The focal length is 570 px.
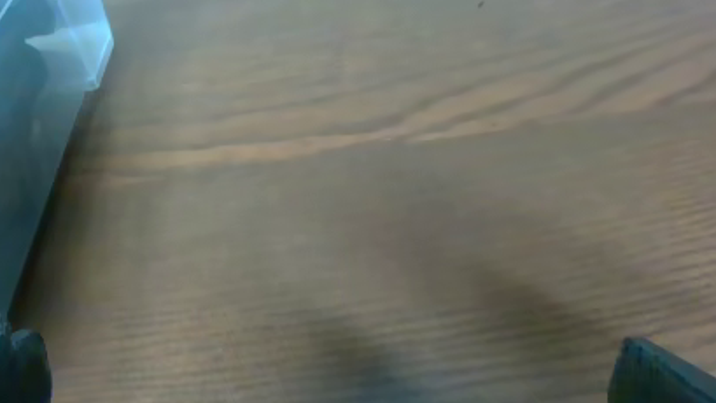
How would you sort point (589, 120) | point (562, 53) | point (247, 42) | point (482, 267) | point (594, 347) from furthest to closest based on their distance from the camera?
point (247, 42), point (562, 53), point (589, 120), point (482, 267), point (594, 347)

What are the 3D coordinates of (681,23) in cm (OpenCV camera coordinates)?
(21.4, -11.8, 37.8)

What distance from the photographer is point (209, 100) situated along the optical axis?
366 mm

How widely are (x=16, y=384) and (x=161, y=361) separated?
0.574 feet

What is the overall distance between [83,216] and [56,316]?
6.2 centimetres

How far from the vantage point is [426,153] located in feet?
1.048

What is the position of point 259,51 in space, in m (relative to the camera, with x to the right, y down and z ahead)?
(-0.070, -0.107, 0.398)

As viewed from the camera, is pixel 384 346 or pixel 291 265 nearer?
pixel 384 346

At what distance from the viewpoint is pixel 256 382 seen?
239mm

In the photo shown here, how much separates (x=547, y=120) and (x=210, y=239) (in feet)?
0.655

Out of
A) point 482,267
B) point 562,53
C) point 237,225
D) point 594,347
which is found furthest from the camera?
point 562,53

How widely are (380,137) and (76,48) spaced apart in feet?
0.663

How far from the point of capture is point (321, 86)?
366mm

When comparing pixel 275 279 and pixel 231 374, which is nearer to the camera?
pixel 231 374

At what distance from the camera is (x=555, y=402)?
0.226 m

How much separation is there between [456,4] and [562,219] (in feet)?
0.677

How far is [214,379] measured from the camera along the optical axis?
242mm

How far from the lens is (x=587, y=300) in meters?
0.253

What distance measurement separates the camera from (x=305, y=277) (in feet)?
0.891

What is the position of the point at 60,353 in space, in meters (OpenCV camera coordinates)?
(-0.136, 0.069, 0.254)

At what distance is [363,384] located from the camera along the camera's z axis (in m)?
0.236

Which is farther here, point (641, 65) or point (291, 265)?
point (641, 65)

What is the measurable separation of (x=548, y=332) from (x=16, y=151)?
264mm
